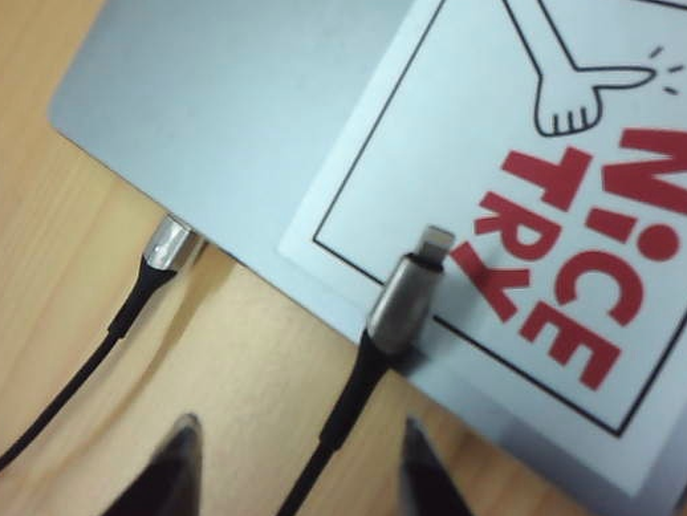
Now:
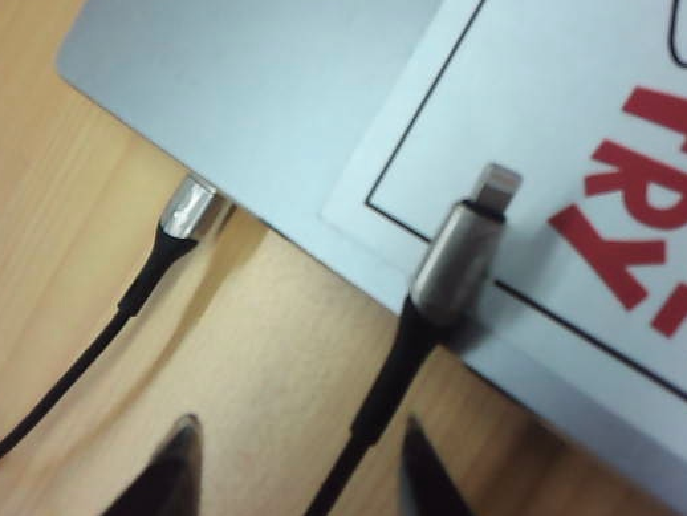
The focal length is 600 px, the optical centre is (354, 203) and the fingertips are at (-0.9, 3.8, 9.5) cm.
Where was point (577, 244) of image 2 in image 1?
[468, 272]
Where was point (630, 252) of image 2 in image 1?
[505, 278]
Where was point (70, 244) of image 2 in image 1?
[62, 275]
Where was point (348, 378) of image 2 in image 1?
[305, 385]
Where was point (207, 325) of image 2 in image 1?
[186, 343]
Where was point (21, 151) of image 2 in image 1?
[15, 189]
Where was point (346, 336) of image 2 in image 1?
[303, 349]
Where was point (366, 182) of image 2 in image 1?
[313, 223]
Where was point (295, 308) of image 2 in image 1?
[260, 327]
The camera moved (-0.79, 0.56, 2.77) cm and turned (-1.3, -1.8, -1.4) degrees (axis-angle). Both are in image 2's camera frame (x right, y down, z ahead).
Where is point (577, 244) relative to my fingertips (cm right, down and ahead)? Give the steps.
Same point in image 1: (468, 272)
Lens distortion: small
Corrected for the turn = (468, 272) rotated by (1.3, 1.8, 1.4) degrees = (486, 262)
Shift in x = 486 - 577 = -91 px
Pixels from centre = 486 - 354 = 132 px
Depth = (focal length * move right - pixels from centre * move ahead) / shift = (600 * (-0.79) - 132 * 2.77) / (-91) = (-474 - 365.64) / (-91) = -839.64 / (-91) = 9.2 cm
Right of the camera = (x - centre x) * depth / focal length = (577 - 354) * 9.2 / 600 = 3.4 cm
Down from the camera = (y - centre y) * depth / focal length = (244 - 203) * 9.2 / 600 = 0.6 cm
From the fingertips = (right, down, depth) - fingertips = (3.4, 0.6, 9.2) - (-0.9, 3.8, 9.5) = (4.3, -3.2, -0.3) cm
Between the fingers? no
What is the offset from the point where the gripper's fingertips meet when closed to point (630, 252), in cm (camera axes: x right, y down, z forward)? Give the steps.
Same point in image 1: (505, 278)
Lens distortion: small
Corrected for the turn = (505, 278) rotated by (1.3, 1.8, 1.4) degrees = (523, 269)
Shift in x = 523 - 630 = -107 px
Pixels from centre = 523 - 354 = 169 px
Depth = (focal length * move right - pixels from centre * move ahead) / shift = (600 * (-0.79) - 169 * 2.77) / (-107) = (-474 - 468.13) / (-107) = -942.13 / (-107) = 8.8 cm
Right of the camera = (x - centre x) * depth / focal length = (630 - 354) * 8.8 / 600 = 4.0 cm
Down from the camera = (y - centre y) * depth / focal length = (252 - 203) * 8.8 / 600 = 0.7 cm
From the fingertips = (right, down, depth) - fingertips = (4.0, 0.7, 8.8) - (-0.9, 3.8, 9.5) = (4.9, -3.1, -0.7) cm
Between the fingers? no
